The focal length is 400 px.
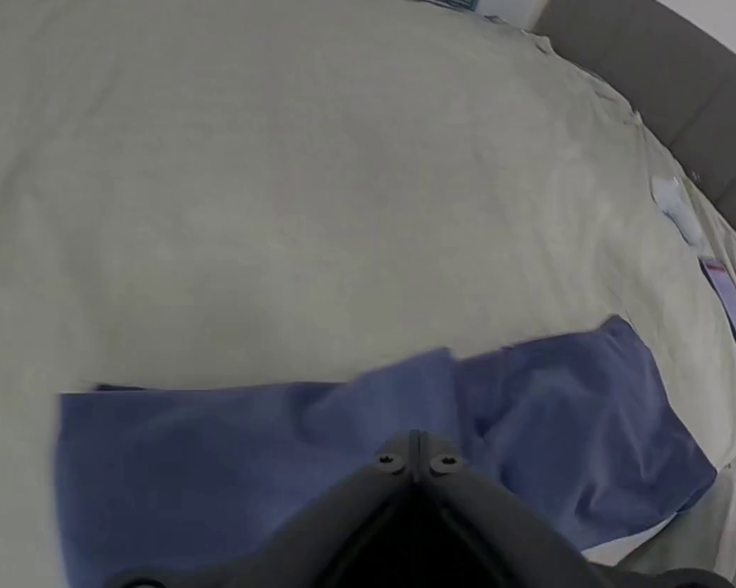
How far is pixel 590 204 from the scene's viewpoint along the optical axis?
0.457 m

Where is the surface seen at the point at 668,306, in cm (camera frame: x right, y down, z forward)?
(36.8, 2.2, 39.9)

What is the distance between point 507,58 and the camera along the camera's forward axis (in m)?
0.693

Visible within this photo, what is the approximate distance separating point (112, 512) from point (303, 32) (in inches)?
23.73

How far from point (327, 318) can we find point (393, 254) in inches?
3.24

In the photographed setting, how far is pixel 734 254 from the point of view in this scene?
0.491m

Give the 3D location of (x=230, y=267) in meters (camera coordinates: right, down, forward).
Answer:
(-0.096, -0.017, 0.270)

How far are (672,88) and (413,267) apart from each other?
0.780 m

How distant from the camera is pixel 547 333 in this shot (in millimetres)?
323

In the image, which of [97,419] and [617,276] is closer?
[97,419]

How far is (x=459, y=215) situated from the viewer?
0.370 m

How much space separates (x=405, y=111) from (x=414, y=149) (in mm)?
76

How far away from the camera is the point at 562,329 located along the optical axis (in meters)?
0.330

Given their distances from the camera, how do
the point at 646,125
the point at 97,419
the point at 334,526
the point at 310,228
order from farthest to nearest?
1. the point at 646,125
2. the point at 310,228
3. the point at 97,419
4. the point at 334,526

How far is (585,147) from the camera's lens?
545 millimetres

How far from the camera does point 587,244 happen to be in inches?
16.17

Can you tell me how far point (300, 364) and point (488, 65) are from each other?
0.647m

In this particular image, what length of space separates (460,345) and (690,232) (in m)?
0.514

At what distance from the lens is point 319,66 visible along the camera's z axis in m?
0.452

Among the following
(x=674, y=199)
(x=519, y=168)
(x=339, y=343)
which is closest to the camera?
(x=339, y=343)

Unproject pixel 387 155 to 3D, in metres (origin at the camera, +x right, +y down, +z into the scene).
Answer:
(0.017, -0.139, 0.384)

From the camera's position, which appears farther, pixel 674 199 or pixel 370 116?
pixel 674 199

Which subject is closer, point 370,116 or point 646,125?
point 370,116
